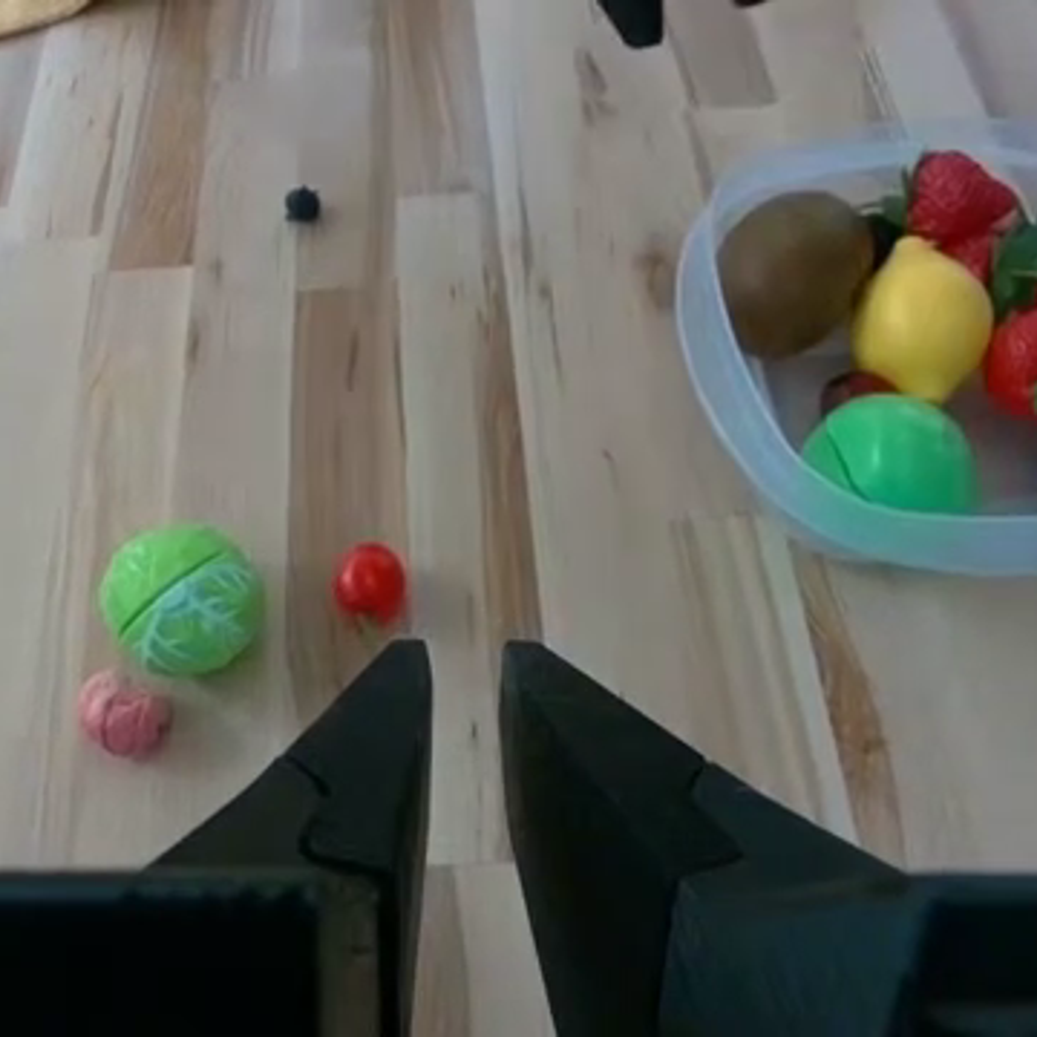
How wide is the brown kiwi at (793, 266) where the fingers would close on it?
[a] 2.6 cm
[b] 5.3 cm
b

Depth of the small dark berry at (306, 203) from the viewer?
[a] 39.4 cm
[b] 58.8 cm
a

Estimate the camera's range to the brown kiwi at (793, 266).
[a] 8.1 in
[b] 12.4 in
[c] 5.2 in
b

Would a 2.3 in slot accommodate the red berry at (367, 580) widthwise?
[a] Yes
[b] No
a

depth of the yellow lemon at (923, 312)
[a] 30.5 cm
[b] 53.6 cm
a

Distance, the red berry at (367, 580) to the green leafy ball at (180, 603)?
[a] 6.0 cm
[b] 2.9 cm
a

